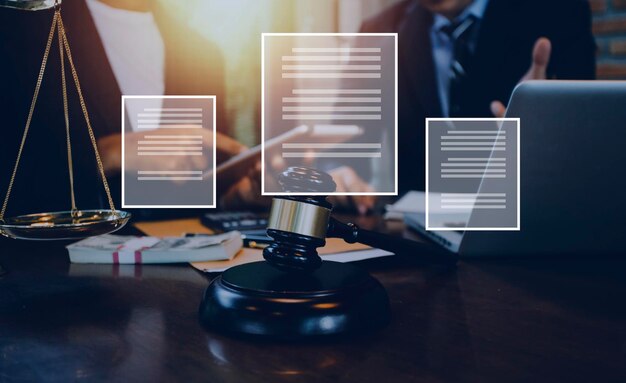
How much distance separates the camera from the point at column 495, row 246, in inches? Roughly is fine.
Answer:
28 in.
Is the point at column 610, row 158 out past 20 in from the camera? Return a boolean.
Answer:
True
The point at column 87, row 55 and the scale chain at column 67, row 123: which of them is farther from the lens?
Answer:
The point at column 87, row 55.
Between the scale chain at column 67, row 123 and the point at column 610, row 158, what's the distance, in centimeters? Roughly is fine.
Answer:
40 cm.
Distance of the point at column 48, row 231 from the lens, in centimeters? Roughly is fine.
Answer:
59 cm.
